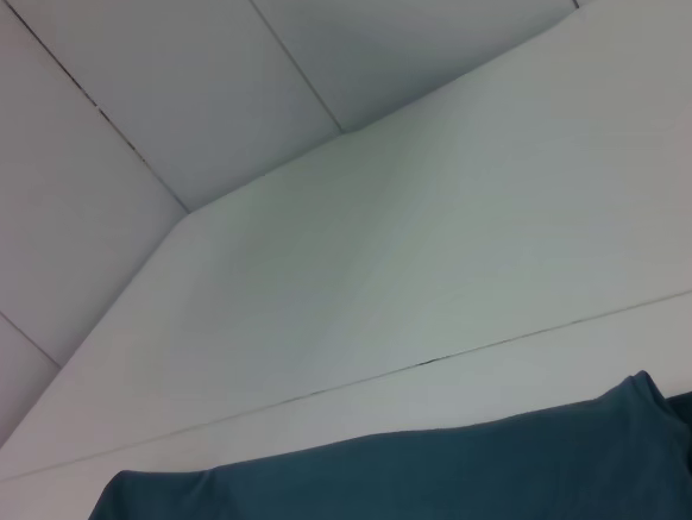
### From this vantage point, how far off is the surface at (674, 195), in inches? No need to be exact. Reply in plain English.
In this image, the depth of the surface at (674, 195) is roughly 20 in.

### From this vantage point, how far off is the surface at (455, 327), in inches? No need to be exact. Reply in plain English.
In this image, the depth of the surface at (455, 327) is roughly 21 in.

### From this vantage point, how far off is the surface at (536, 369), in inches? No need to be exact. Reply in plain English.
In this image, the depth of the surface at (536, 369) is roughly 18 in.

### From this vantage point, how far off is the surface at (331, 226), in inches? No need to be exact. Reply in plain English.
In this image, the depth of the surface at (331, 226) is roughly 34 in.

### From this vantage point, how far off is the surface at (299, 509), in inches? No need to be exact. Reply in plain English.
In this image, the depth of the surface at (299, 509) is roughly 19 in.

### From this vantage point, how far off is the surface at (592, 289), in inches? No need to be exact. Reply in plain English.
In this image, the depth of the surface at (592, 289) is roughly 19 in.

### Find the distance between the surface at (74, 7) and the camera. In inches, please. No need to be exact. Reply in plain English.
Along the camera's viewing axis, the surface at (74, 7) is 45 in out.

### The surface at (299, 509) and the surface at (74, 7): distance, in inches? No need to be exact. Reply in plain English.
The actual distance between the surface at (299, 509) and the surface at (74, 7) is close to 37 in.

